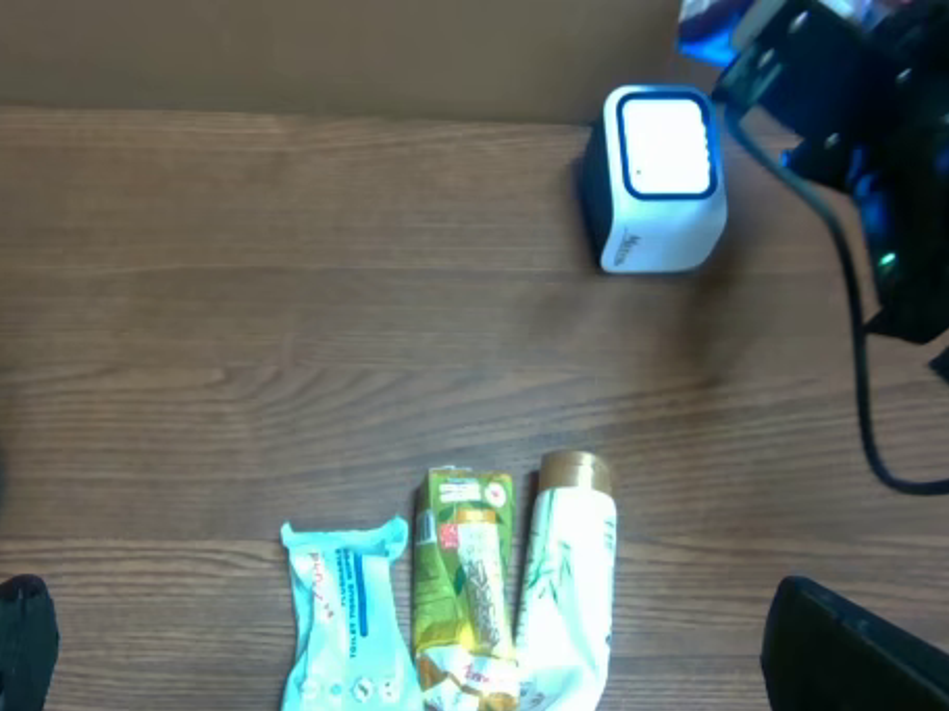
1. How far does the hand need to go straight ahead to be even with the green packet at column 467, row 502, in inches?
10.0 in
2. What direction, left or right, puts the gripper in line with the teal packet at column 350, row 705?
left
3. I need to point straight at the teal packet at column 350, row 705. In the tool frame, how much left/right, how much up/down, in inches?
1.0 in to the left; 9.8 in down
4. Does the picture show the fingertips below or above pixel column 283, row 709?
above
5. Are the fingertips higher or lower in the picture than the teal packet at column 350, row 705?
higher
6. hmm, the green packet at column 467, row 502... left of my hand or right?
right
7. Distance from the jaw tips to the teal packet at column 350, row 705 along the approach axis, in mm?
179 mm
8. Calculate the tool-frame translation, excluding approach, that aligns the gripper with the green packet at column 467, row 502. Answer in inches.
1.6 in to the right; 6.7 in down
